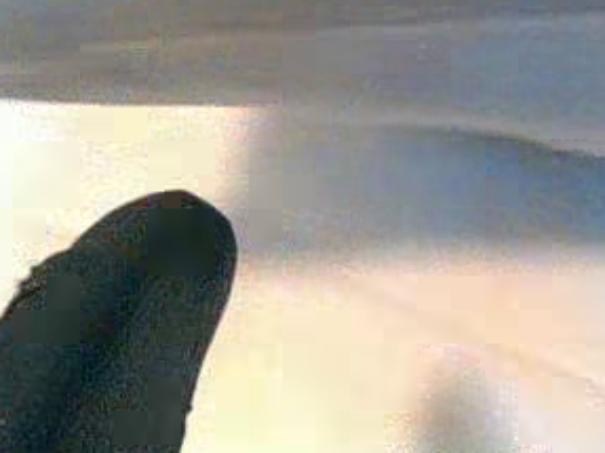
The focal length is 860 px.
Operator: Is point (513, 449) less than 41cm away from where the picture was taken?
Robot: Yes.
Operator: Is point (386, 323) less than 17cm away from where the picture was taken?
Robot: No.
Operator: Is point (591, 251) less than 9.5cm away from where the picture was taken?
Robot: No.
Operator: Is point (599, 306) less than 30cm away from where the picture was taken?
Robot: Yes.
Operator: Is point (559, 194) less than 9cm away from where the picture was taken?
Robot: No.
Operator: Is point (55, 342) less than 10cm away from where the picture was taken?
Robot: Yes.
